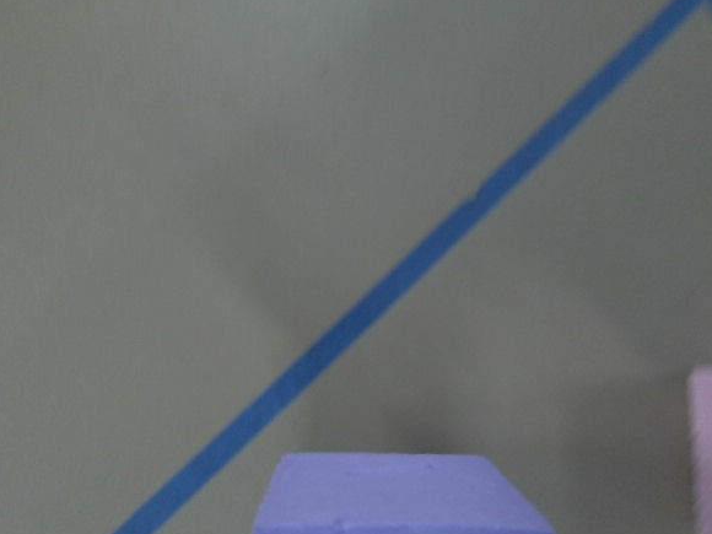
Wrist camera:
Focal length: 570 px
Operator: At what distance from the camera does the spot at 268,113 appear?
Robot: Estimated at 22.2 cm.
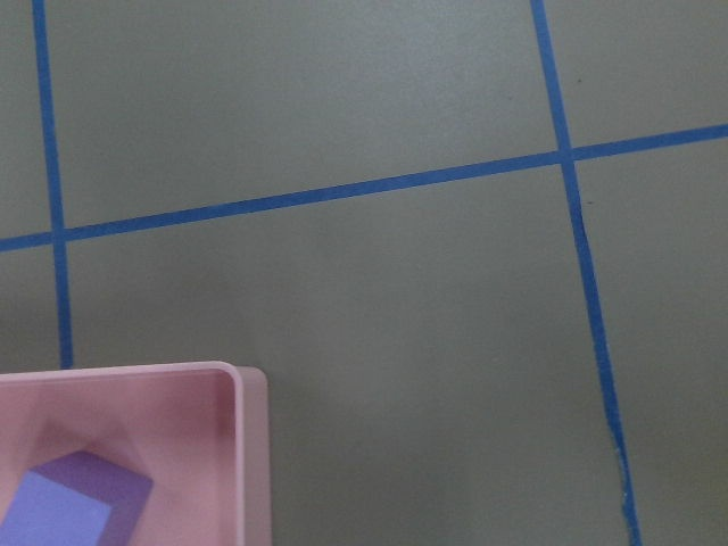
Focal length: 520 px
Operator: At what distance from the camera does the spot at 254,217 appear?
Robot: Estimated at 40.4 cm.
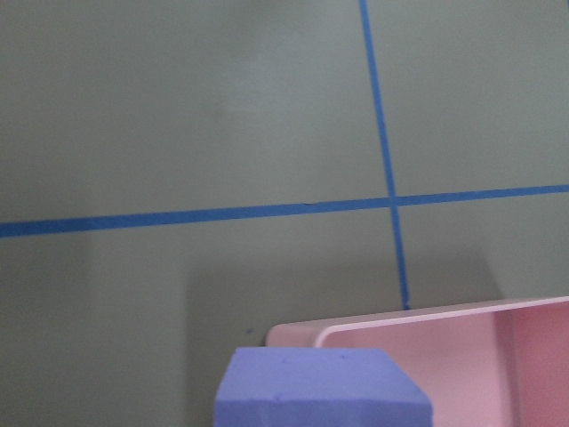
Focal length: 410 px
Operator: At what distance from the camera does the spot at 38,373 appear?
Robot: Estimated at 28.1 cm.
